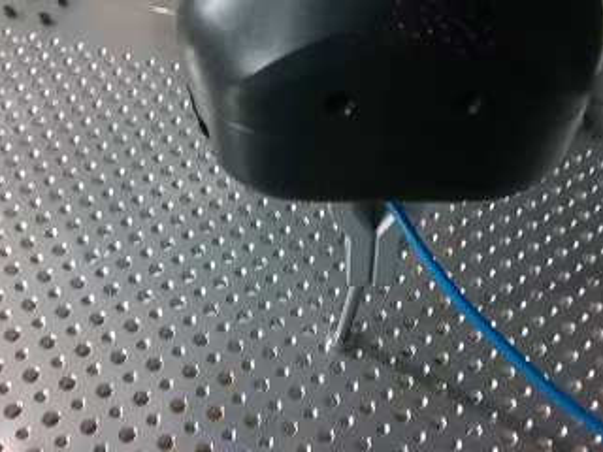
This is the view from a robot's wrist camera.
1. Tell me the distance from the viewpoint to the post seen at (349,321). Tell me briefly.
Roughly 12.5 inches from the viewpoint.
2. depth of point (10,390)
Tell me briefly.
Maybe 12.1 inches.
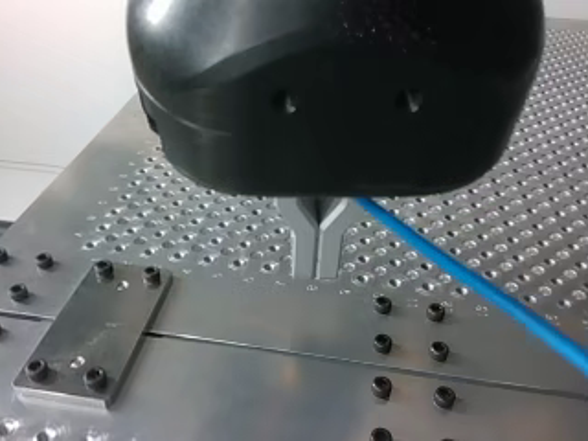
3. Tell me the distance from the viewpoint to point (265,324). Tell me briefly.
Roughly 12.4 inches from the viewpoint.
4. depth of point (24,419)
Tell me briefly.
Maybe 10.1 inches.
